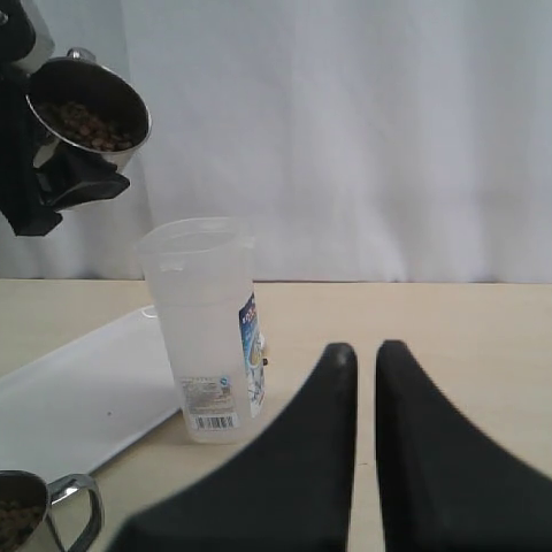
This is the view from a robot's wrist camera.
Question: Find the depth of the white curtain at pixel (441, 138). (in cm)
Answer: 64.2 cm.

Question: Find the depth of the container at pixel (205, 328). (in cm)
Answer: 40.3 cm.

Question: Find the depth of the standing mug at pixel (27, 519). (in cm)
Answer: 32.2 cm.

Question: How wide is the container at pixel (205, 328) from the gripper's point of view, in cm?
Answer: 6.8 cm.

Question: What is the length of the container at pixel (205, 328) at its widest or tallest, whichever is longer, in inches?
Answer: 6.9 in.

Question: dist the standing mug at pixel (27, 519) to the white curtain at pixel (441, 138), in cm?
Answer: 51.3 cm.

